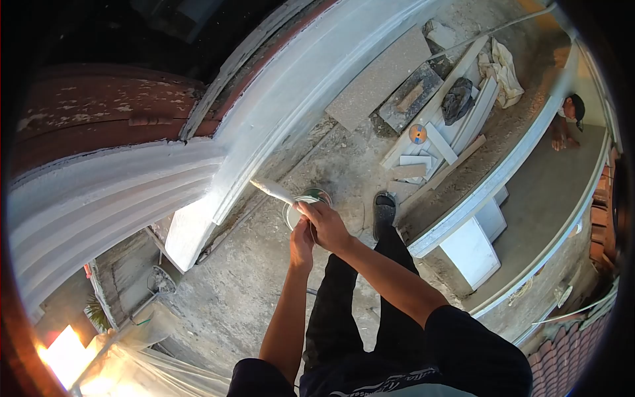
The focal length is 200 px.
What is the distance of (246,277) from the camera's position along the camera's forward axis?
127.5 cm

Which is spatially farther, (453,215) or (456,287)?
(456,287)

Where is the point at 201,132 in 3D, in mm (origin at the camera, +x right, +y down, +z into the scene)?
(-238, -149, 348)

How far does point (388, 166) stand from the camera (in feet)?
2.935

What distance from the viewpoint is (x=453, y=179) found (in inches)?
32.15

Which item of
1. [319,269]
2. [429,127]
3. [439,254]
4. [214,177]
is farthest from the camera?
[319,269]

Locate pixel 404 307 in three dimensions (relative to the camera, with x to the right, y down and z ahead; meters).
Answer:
(0.170, 0.202, 0.340)

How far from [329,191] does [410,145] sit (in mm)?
454

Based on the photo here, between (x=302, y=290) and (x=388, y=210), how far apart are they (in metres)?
0.679

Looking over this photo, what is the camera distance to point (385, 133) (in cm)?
86.7

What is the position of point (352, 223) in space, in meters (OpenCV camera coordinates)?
(0.179, 0.095, 1.034)

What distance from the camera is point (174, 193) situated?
36.4 centimetres

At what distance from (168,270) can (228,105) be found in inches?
65.11

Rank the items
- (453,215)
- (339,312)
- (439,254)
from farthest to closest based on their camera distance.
(439,254) > (453,215) > (339,312)

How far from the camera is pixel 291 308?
356 millimetres

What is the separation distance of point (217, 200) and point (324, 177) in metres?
0.567

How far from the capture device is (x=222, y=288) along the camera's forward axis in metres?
1.375

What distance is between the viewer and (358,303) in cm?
121.7

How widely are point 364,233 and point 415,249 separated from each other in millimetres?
302

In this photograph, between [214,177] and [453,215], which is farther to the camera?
[453,215]

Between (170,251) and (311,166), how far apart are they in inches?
30.16

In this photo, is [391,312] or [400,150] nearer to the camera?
[391,312]

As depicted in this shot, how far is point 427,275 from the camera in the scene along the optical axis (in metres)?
1.053
